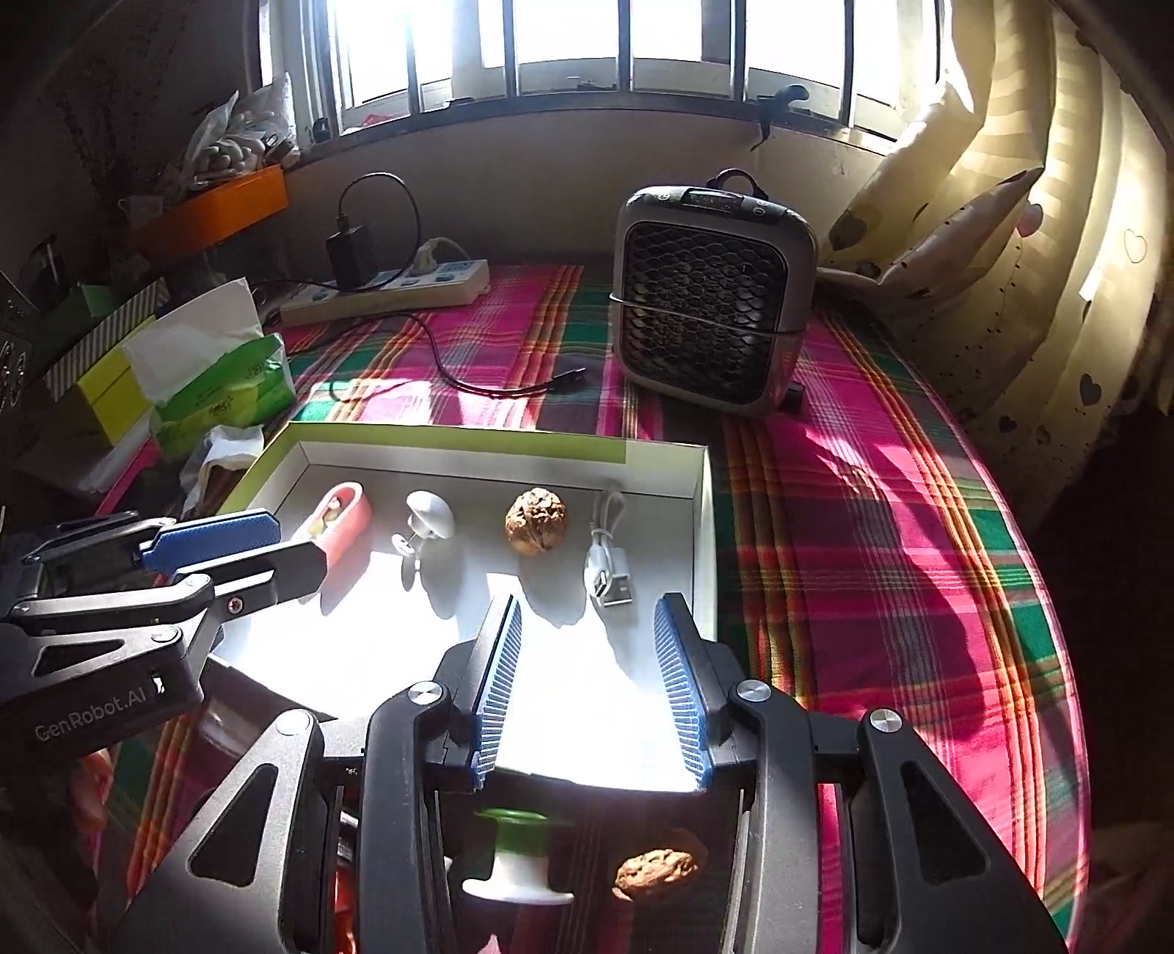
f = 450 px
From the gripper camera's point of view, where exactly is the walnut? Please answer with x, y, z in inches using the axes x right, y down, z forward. (-0.8, 0.5, 7.5)
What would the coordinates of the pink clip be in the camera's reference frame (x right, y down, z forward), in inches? (-4.7, 0.6, 7.8)
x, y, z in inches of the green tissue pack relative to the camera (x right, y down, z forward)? (-11.2, -2.9, 10.4)
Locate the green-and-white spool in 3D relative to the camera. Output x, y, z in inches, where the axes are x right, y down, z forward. (-0.7, 4.2, 3.9)
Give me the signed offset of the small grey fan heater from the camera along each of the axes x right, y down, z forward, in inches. (2.8, -4.1, 8.8)
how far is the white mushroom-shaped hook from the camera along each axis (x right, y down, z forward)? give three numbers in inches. (-2.7, 0.5, 7.7)
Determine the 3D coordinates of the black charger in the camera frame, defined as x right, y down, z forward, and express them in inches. (-9.8, -10.0, 15.4)
